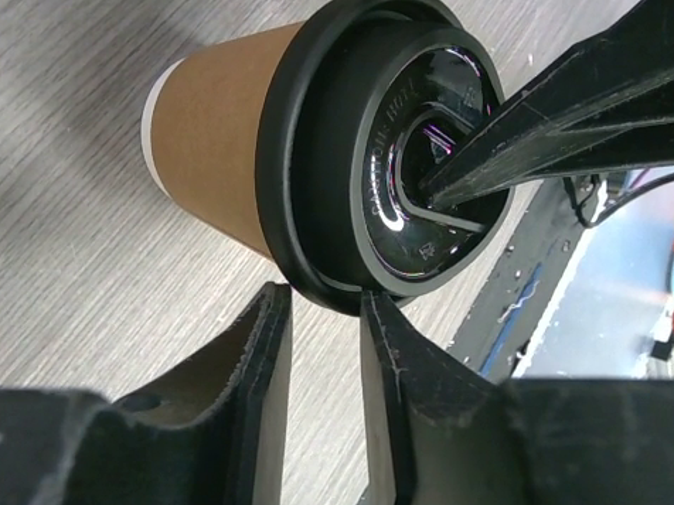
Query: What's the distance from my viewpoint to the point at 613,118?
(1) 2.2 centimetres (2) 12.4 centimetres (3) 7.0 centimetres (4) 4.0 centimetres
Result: 2
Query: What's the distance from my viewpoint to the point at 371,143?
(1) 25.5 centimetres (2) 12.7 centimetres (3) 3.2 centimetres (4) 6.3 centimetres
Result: 2
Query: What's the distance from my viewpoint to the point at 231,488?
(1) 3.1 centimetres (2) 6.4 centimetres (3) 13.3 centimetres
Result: 2
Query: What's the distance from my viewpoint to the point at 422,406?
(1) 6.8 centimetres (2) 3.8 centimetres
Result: 1
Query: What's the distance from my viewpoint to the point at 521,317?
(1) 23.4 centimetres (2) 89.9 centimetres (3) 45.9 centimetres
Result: 3
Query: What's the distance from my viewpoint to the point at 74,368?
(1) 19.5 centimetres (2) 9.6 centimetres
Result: 1
